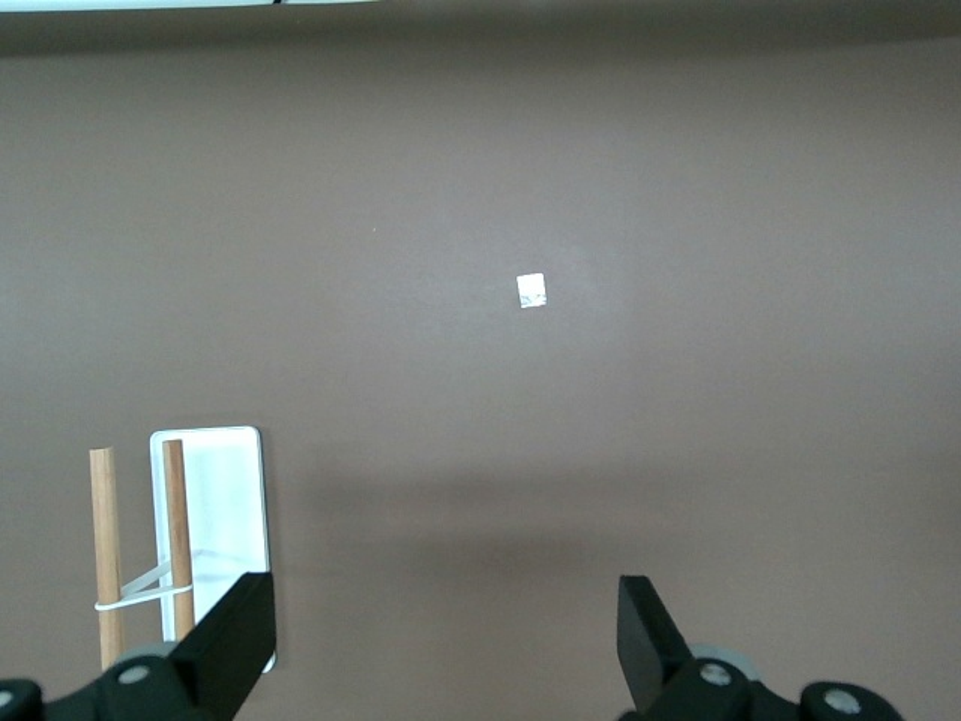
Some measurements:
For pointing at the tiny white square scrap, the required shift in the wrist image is up.
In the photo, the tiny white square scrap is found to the right of the gripper.
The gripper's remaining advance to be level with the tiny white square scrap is 40.3 cm.
